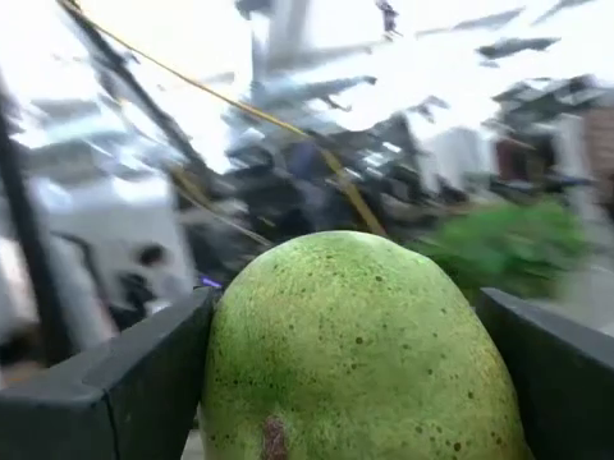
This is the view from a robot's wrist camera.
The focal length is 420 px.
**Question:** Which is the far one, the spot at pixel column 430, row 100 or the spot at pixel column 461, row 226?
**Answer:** the spot at pixel column 430, row 100

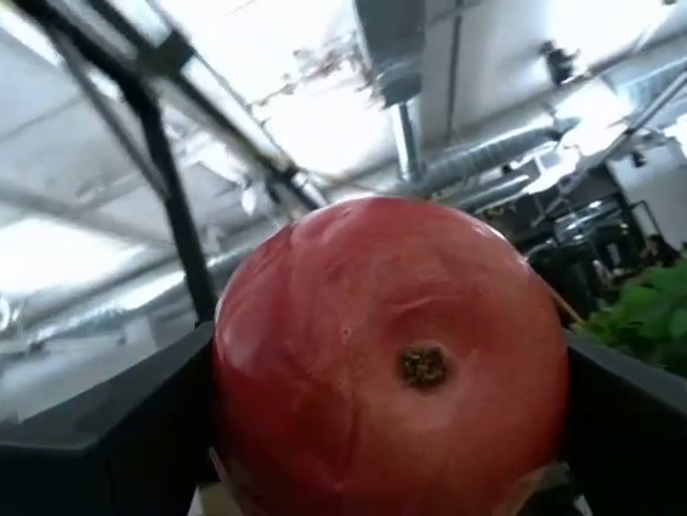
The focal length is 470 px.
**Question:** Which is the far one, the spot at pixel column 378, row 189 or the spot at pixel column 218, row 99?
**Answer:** the spot at pixel column 378, row 189

